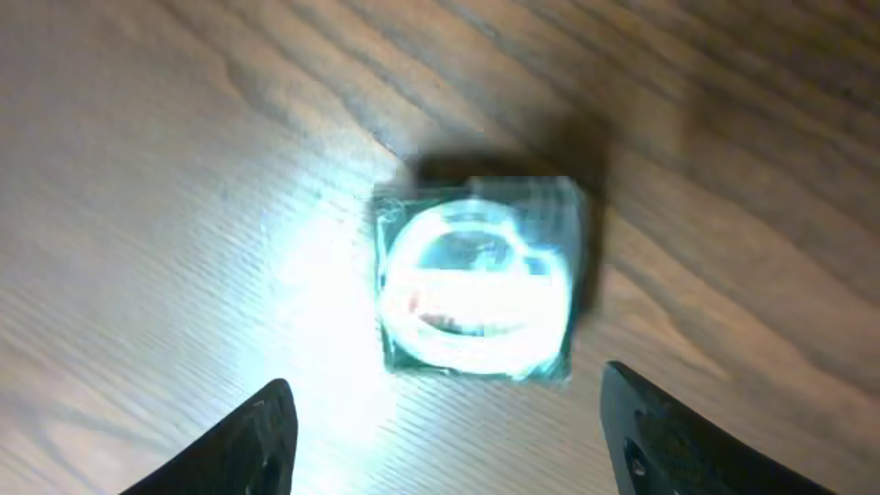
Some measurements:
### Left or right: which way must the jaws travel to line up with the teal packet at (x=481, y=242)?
right

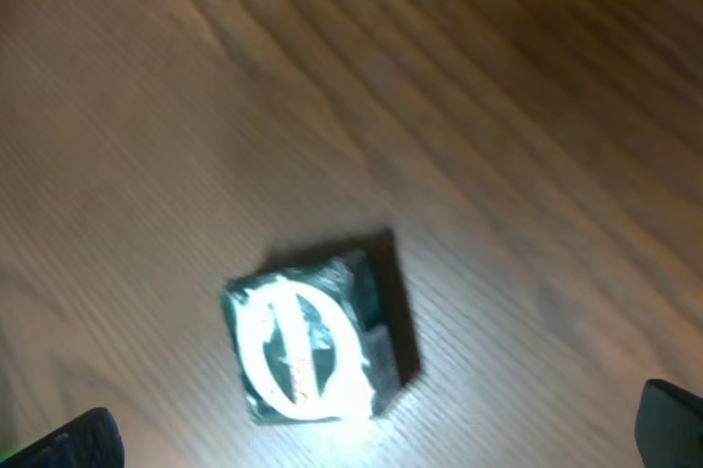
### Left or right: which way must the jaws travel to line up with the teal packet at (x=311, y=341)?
left

